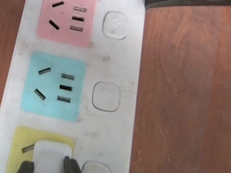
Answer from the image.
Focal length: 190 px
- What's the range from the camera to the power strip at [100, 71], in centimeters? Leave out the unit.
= 11.8
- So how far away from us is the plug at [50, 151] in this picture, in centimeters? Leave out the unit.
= 9.6
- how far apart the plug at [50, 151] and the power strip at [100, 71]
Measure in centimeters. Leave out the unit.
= 5.0
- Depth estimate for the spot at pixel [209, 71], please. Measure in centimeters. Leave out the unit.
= 18.4
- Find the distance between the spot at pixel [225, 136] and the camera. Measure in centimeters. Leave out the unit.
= 18.2
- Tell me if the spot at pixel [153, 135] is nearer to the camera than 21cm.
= Yes
